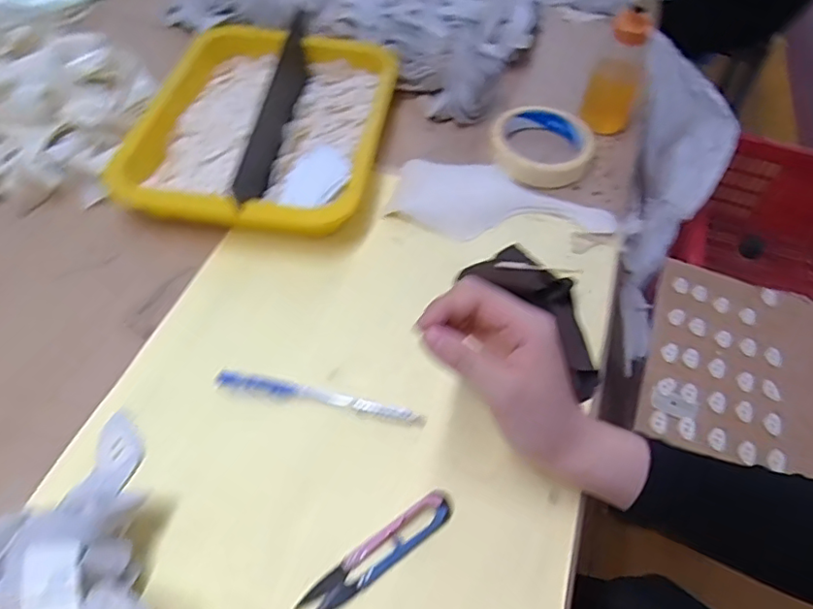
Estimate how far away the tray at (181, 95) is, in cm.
50.9
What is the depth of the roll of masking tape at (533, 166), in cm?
55.7
